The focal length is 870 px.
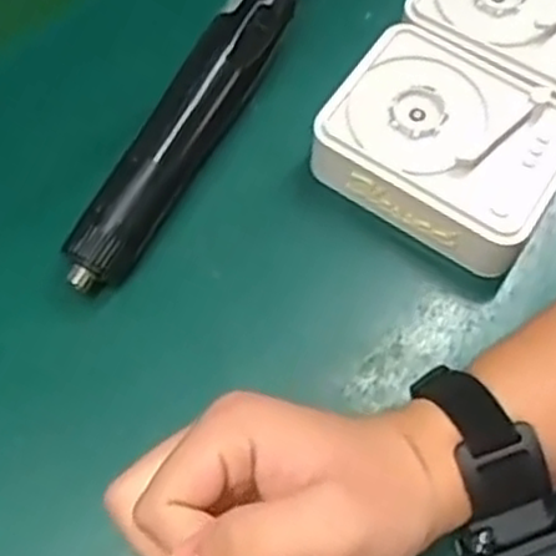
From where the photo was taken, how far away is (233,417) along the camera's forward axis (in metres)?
0.349

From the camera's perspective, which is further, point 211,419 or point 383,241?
point 383,241

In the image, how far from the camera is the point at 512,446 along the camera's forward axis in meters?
0.362

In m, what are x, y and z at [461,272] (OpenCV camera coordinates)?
(0.100, -0.003, 0.474)

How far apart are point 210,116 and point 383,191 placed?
0.104 m

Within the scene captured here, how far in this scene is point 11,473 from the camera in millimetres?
471

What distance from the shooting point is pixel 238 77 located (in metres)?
0.480

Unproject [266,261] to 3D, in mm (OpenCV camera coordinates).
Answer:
(-6, -10, 486)

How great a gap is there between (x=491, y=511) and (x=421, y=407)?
50mm

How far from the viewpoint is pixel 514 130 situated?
1.480 feet

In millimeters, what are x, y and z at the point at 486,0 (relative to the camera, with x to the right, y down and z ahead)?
(122, -161, 491)

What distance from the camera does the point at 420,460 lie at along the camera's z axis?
36.0 cm

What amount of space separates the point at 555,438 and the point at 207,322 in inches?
7.74

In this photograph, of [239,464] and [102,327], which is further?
[102,327]

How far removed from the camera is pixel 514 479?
36.6cm

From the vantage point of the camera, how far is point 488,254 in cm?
44.2

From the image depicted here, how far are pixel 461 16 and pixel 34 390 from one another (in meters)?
0.314

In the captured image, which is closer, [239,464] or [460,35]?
[239,464]

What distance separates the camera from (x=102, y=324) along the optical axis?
0.487m

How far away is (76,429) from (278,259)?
14.0 cm

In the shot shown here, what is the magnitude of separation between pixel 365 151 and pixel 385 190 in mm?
23
